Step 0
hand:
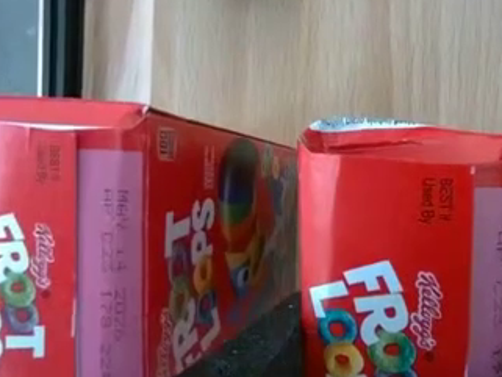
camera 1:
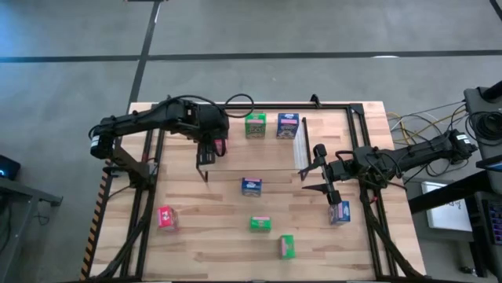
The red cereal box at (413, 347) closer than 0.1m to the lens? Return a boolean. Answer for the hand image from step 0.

true

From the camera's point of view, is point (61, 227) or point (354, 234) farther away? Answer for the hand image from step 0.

point (61, 227)

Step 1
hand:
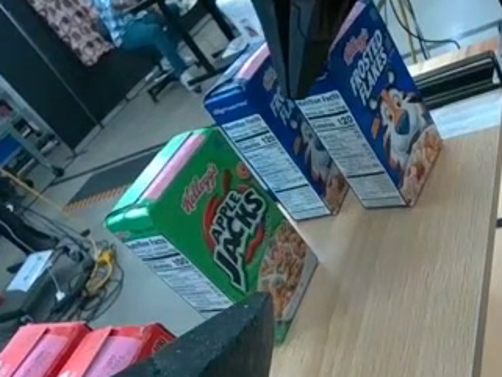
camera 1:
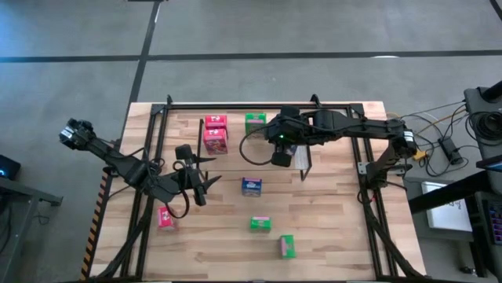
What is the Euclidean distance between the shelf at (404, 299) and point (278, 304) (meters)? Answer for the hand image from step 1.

around 0.080m

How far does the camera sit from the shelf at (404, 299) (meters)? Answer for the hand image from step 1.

around 0.279m

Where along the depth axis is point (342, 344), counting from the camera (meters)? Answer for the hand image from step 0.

around 0.084m

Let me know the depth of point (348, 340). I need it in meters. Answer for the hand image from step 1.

around 0.282m

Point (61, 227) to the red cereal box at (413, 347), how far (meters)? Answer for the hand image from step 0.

around 0.070m

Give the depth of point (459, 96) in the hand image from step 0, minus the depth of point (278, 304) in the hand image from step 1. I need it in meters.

-0.128m

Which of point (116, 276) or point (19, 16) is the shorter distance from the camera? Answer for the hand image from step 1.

point (116, 276)

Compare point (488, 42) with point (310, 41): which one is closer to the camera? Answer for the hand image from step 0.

point (488, 42)

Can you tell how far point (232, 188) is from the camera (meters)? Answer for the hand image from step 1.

around 0.309m

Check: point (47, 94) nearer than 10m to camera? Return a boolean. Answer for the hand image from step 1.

true

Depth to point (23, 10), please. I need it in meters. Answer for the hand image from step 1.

around 5.187m

